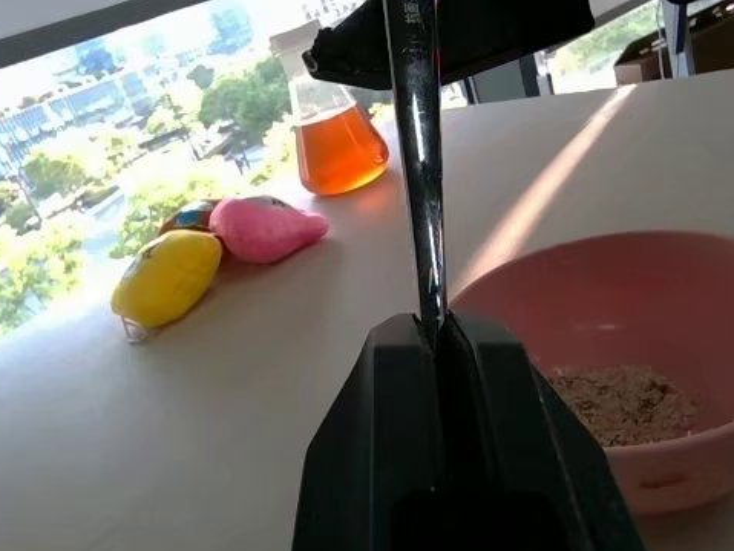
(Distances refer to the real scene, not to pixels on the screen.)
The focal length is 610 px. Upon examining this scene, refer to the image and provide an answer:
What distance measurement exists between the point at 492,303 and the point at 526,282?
0.019 metres

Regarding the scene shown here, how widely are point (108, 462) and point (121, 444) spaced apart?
0.017 meters

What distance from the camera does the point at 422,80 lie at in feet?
0.337

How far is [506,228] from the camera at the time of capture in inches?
18.53

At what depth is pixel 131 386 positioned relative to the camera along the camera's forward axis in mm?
466

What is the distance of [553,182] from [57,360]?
48.2 centimetres

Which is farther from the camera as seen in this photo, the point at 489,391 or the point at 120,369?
the point at 120,369

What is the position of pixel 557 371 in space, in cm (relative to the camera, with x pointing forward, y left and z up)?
(27.5, -8.7, -4.4)

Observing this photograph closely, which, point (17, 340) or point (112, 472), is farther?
point (17, 340)

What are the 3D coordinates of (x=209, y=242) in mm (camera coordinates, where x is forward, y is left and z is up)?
(557, 144, 29)

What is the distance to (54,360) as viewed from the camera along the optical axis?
1.877 ft

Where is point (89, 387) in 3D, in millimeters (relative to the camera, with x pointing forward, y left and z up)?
(490, 226, -93)

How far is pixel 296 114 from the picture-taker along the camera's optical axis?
2.184ft

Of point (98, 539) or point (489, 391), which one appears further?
point (98, 539)

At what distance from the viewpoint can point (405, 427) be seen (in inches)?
2.60

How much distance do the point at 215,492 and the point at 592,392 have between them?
19.9 cm

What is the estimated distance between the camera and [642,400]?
9.64 inches

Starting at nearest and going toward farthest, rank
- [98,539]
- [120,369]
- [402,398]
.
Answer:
[402,398] → [98,539] → [120,369]

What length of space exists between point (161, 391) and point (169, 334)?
0.313 feet

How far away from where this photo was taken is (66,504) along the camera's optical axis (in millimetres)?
357

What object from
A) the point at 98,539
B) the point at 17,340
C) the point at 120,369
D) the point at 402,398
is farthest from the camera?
the point at 17,340

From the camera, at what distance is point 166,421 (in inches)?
15.77

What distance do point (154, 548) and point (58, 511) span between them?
0.094 metres
